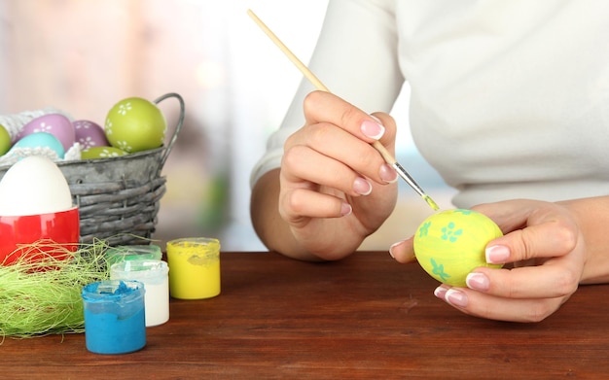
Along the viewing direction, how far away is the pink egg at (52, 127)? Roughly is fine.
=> ~90 cm
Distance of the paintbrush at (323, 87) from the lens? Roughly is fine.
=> ~77 cm
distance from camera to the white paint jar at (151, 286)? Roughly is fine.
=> ~70 cm
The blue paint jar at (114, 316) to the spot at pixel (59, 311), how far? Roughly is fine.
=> ~5 cm
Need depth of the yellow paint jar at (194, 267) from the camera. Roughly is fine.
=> ~76 cm
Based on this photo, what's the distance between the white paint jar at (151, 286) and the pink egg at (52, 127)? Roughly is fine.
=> ~25 cm
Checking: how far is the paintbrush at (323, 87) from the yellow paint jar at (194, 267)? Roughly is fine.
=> ~14 cm
